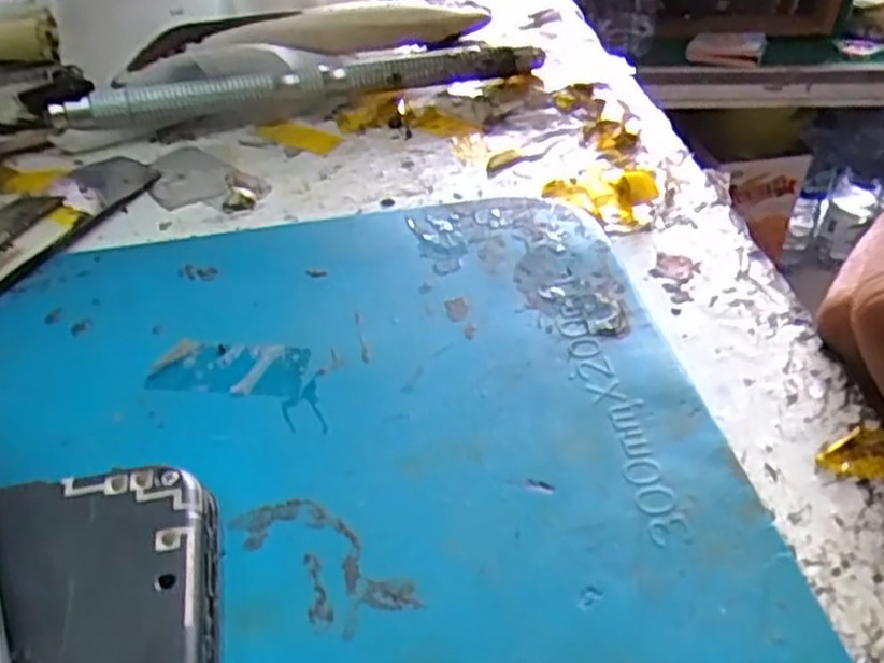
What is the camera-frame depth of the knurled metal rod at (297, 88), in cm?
21.6
